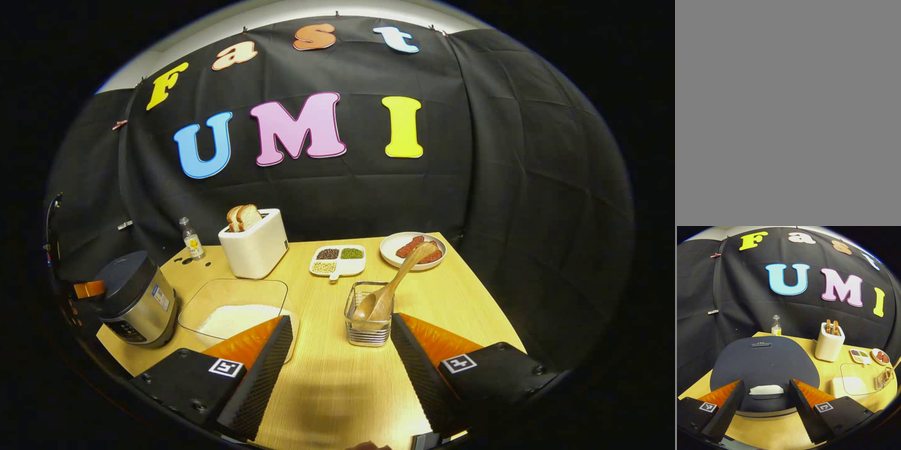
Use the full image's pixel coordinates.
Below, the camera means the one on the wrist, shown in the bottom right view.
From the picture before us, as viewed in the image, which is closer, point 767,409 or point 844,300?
point 767,409

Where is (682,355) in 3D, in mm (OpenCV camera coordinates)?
(-753, 148, 393)

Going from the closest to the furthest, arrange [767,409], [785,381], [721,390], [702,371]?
[721,390]
[767,409]
[785,381]
[702,371]

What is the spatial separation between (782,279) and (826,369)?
733 millimetres

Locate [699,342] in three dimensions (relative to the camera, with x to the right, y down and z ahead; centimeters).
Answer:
(-71.2, 3.2, 55.5)

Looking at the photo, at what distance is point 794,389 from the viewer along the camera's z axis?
12.0 cm

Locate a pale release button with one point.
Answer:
(766, 390)

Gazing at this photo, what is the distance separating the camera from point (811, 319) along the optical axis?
2.363 feet

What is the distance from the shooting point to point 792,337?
2.499 feet

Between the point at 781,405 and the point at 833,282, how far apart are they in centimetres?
81.8

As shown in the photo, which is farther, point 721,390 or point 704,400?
point 721,390

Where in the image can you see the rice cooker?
(764, 363)

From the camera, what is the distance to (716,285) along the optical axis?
61.8 centimetres

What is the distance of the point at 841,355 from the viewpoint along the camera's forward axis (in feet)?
1.861

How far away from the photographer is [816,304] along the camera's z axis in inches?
26.42

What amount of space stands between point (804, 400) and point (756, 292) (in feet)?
2.702

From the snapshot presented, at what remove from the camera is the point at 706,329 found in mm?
621

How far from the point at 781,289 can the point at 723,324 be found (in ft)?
2.070

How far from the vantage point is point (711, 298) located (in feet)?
2.019
